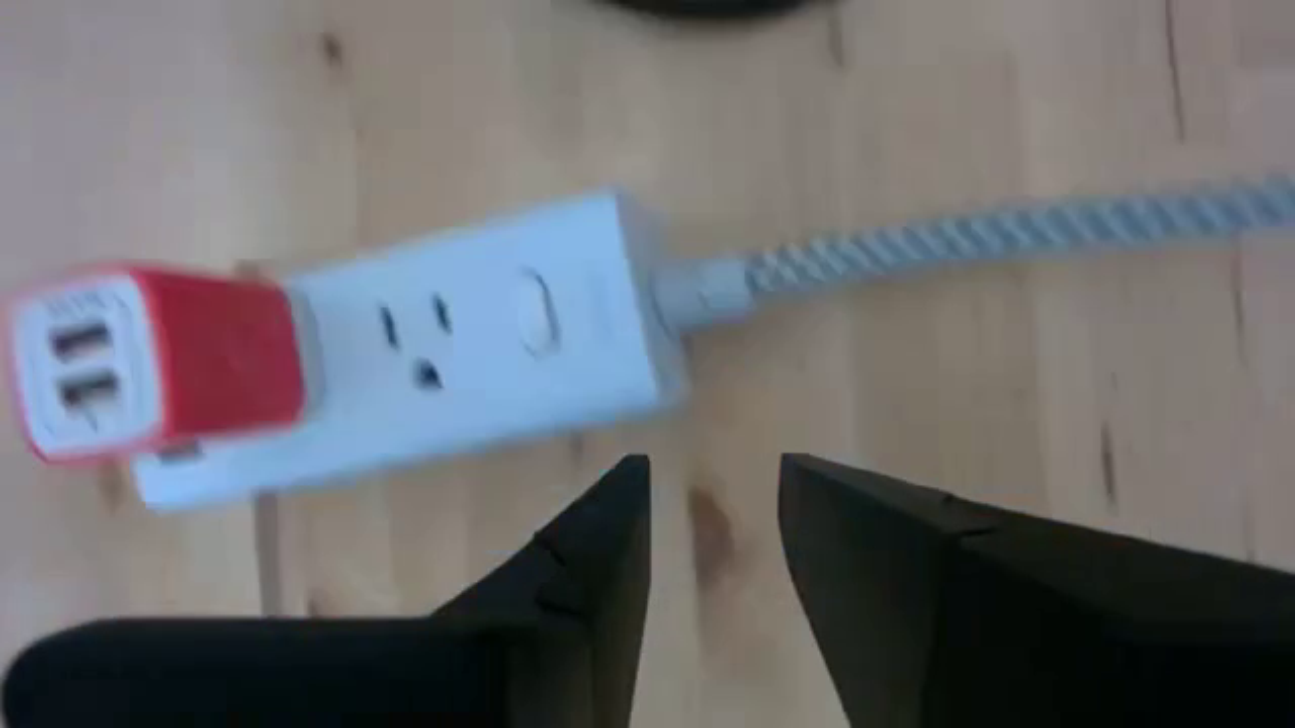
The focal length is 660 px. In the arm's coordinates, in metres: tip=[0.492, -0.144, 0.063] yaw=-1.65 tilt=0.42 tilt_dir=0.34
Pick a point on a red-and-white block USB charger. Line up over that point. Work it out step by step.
Red-and-white block USB charger: at (154, 365)
Spot straight below the gripper: (735, 444)
Offset right in the picture ≈ -0.090 m
Offset up in the picture ≈ 0.019 m
Picture right, in the arm's axes = (cos(yaw), sin(yaw)) = (cos(-1.65), sin(-1.65)) = (-0.079, -0.997)
Picture up, in the arm's axes = (-sin(yaw), cos(yaw)) = (0.997, -0.079)
Move = offset right · picture right + offset up · picture up = -0.090 · (-0.079, -0.997) + 0.019 · (0.997, -0.079) = (0.026, 0.088) m
Target = tip + move = (0.492, -0.144) + (0.026, 0.088) = (0.518, -0.056) m
Length of the move = √(0.026² + 0.088²) = 0.092 m
Lined up to begin with (within 0.02 m)? 0.092 ≥ 0.02, so no
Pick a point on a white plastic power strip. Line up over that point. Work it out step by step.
White plastic power strip: at (476, 332)
Spot straight below the gripper: (735, 444)
Offset right in the picture ≈ -0.051 m
Offset up in the picture ≈ 0.027 m
Picture right, in the arm's axes = (cos(yaw), sin(yaw)) = (cos(-1.65), sin(-1.65)) = (-0.079, -0.997)
Picture up, in the arm's axes = (-sin(yaw), cos(yaw)) = (0.997, -0.079)
Move = offset right · picture right + offset up · picture up = -0.051 · (-0.079, -0.997) + 0.027 · (0.997, -0.079) = (0.031, 0.049) m
Target = tip + move = (0.492, -0.144) + (0.031, 0.049) = (0.523, -0.095) m
Length of the move = √(0.031² + 0.049²) = 0.058 m
Lined up to begin with (within 0.02 m)? 0.058 ≥ 0.02, so no
